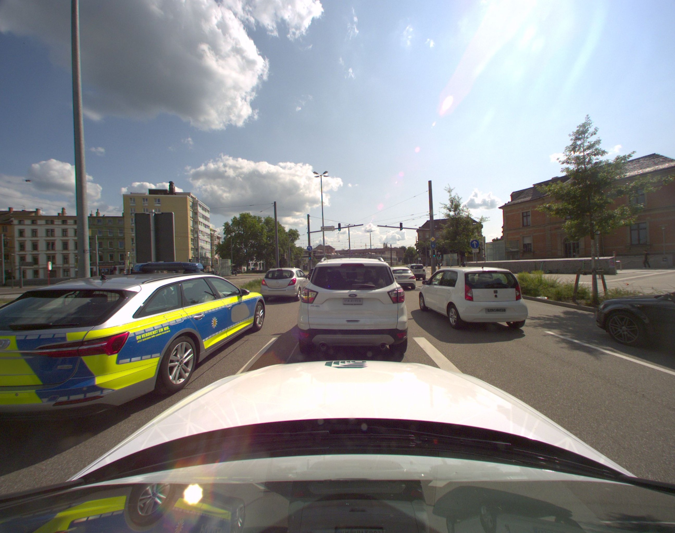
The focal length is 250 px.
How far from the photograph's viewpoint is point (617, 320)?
487 centimetres

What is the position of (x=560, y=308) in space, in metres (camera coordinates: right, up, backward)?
(7.24, -1.43, -8.38)

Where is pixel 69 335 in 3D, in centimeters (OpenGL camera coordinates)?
(-254, -65, -236)

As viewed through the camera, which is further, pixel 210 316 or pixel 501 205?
pixel 501 205

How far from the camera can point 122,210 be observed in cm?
6772

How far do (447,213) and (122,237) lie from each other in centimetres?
8256

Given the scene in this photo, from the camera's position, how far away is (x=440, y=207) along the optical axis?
65.5ft

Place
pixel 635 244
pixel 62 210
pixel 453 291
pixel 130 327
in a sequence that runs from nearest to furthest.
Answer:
pixel 130 327
pixel 453 291
pixel 635 244
pixel 62 210

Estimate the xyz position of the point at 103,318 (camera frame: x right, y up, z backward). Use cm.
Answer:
(-232, -51, -245)

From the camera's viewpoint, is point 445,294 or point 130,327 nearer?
point 130,327

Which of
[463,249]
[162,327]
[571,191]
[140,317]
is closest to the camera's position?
[140,317]

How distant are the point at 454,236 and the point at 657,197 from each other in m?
29.9

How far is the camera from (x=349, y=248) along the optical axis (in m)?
76.7

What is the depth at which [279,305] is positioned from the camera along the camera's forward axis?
9882 millimetres

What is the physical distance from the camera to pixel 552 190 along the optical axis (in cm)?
903

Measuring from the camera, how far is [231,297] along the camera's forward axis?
476 centimetres

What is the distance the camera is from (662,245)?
29023 millimetres

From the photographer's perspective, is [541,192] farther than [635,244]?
No

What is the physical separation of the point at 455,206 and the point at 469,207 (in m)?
1.24

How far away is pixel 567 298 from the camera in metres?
9.59

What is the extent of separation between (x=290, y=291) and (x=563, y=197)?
1081 cm

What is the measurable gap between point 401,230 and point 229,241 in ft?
220

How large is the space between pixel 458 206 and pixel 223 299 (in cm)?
1974
